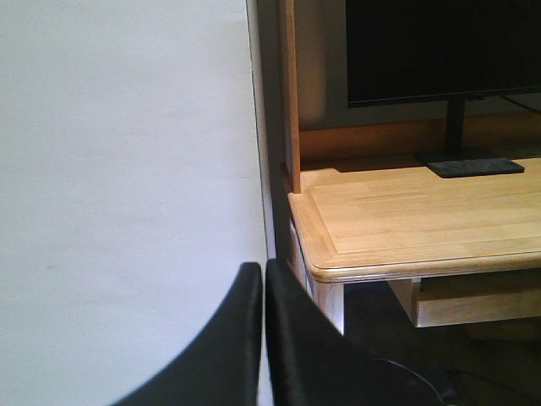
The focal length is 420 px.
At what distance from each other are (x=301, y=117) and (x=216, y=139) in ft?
1.064

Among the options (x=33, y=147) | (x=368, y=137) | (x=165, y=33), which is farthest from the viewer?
(x=368, y=137)

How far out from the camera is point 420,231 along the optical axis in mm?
641

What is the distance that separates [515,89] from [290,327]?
3.159 feet

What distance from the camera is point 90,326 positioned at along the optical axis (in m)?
0.935

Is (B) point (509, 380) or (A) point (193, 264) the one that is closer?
(A) point (193, 264)

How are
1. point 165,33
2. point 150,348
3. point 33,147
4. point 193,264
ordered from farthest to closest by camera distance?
point 150,348 → point 193,264 → point 33,147 → point 165,33

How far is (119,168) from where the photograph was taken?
81.8 centimetres

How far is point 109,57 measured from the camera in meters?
0.748

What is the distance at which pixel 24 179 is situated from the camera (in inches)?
32.21

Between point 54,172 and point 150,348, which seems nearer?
point 54,172

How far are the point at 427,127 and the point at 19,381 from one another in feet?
3.753

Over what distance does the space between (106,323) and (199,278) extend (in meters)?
0.234

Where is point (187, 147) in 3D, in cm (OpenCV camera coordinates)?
(-14.5, -7.3, 81.0)

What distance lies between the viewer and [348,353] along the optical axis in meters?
0.073

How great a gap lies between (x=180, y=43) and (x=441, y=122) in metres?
0.654

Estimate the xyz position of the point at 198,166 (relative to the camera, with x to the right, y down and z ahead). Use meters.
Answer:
(-0.126, -0.037, 0.823)

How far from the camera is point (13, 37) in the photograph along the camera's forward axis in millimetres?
728

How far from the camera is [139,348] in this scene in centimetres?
96.0

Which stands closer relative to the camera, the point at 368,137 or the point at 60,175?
the point at 60,175

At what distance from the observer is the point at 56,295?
2.975 feet

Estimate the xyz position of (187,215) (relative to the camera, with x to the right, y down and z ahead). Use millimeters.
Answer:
(-154, 62, 856)

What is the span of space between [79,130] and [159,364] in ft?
1.836
